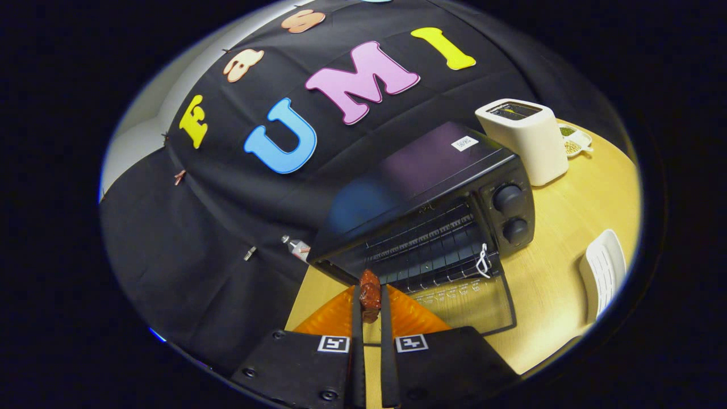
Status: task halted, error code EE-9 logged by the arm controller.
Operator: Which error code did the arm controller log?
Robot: EE-9
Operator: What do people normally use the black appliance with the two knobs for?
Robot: Toasting, baking or heating food
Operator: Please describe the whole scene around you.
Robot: My gripper, with orange fingers, is at the bottom of a round fisheye view, facing a black appliance with its door open on a wooden table. A white device with a dark screen stands to the right, and a white curved object sits near the table's edge. Behind them hangs black fabric decorated with large colorful letters.
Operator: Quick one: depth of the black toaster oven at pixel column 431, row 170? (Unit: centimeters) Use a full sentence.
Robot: Relative to the camera, the black toaster oven at pixel column 431, row 170 sits at a depth of 22 cm.
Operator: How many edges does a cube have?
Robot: Twelve
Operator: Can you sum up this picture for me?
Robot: A gripper holds a small reddish-brown item in front of an open black toaster oven on a light wooden table.
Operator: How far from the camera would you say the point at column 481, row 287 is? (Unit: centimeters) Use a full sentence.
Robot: Along the camera's viewing axis, the point at column 481, row 287 is 24 cm out.
